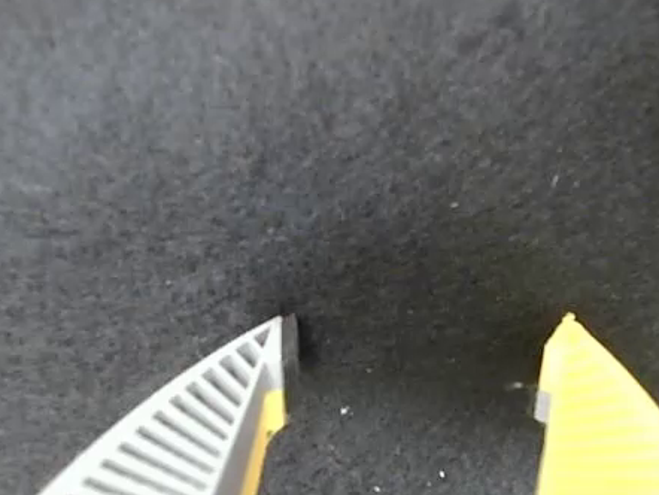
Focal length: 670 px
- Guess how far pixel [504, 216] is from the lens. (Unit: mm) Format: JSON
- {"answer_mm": 100}
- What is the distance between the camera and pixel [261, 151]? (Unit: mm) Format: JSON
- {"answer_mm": 98}
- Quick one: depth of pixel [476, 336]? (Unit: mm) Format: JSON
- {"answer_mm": 111}
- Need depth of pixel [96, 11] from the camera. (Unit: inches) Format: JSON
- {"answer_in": 3.6}
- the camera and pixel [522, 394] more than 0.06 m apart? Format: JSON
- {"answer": true}
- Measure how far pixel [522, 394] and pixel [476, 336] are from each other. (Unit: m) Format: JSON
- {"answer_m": 0.015}
